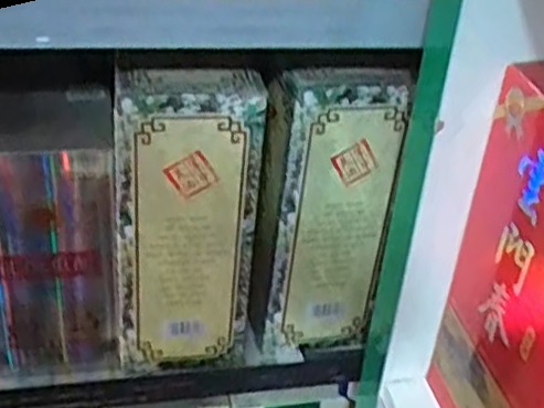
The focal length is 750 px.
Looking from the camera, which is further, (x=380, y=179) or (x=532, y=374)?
(x=380, y=179)

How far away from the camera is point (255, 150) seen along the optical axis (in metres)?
0.58

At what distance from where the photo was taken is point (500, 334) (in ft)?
1.62

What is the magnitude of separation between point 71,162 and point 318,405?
43.8 centimetres

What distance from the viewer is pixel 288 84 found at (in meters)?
0.59

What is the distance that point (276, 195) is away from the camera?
0.62 meters

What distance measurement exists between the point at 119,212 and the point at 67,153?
0.223 ft

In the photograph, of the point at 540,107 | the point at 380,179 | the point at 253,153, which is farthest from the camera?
the point at 380,179

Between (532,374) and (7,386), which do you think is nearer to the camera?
(532,374)

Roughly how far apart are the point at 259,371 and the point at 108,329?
5.72 inches

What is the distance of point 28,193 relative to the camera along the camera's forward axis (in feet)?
1.93

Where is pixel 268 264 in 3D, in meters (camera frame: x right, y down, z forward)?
(-0.003, 0.052, 0.652)

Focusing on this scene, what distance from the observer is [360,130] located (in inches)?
23.88

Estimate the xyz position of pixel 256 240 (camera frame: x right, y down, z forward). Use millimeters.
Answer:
(-13, 31, 632)

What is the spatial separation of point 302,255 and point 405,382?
0.14 m

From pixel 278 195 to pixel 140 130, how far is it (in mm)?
129

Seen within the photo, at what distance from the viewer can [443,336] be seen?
0.58 metres

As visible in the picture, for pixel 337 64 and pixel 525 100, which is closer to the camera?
pixel 525 100

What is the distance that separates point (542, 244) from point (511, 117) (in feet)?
0.27

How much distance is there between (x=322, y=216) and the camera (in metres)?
0.64

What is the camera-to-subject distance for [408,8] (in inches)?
25.09

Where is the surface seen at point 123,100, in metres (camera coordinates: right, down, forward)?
(-0.109, -0.076, 0.553)

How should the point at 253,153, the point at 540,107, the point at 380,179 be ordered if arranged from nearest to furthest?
the point at 540,107 < the point at 253,153 < the point at 380,179
